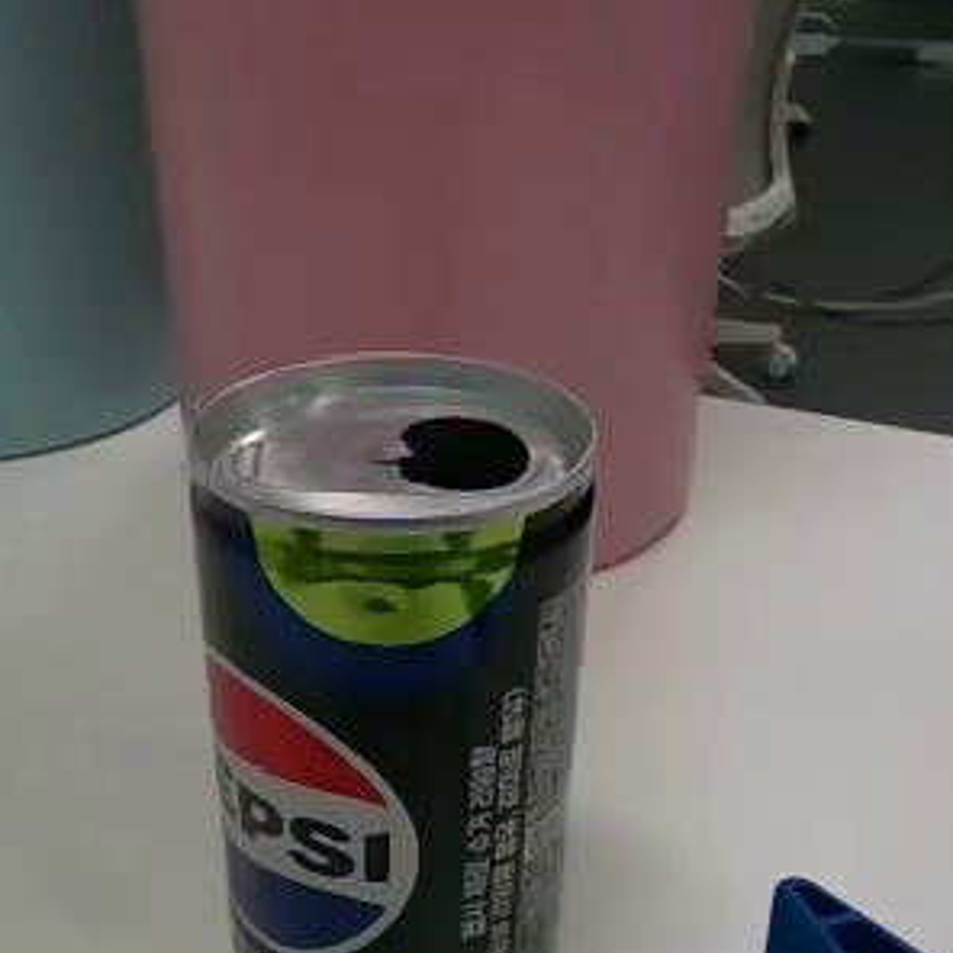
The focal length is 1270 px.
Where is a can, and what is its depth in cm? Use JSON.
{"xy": [394, 610], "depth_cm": 14.5}
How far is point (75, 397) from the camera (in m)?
0.407
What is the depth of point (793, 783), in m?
0.255
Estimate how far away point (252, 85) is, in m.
0.273
